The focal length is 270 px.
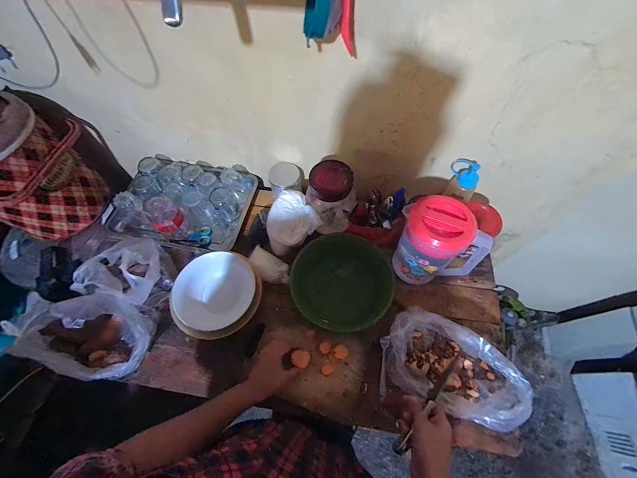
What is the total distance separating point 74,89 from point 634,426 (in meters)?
2.181

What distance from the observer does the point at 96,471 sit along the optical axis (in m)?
0.319

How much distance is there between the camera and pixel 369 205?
692 mm

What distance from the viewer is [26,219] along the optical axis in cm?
75.6

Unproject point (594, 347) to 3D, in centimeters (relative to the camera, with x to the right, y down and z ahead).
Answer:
(122.3, 47.8, 120.9)

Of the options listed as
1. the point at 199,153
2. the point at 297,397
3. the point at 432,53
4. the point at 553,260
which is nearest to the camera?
the point at 432,53

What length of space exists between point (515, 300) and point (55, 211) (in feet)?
5.628

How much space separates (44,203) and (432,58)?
3.348 ft

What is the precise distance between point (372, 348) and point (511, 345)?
85.5 cm

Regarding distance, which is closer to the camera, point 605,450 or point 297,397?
point 297,397

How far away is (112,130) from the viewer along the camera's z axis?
83.6 centimetres

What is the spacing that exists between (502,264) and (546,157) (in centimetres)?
119.0

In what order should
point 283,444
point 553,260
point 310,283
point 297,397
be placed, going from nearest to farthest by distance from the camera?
point 283,444, point 297,397, point 310,283, point 553,260

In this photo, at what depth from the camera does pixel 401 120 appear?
603 millimetres

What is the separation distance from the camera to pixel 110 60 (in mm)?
699

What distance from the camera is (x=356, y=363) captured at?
605 mm

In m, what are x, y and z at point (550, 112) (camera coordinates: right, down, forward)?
(0.450, -0.245, 0.530)

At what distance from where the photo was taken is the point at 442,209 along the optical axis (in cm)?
54.2

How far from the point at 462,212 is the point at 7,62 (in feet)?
2.823

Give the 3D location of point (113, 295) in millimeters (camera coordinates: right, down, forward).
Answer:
(-464, 128, 619)

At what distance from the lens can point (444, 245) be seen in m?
0.534

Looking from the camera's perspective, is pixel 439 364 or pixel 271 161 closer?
pixel 439 364

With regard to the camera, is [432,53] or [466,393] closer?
[432,53]
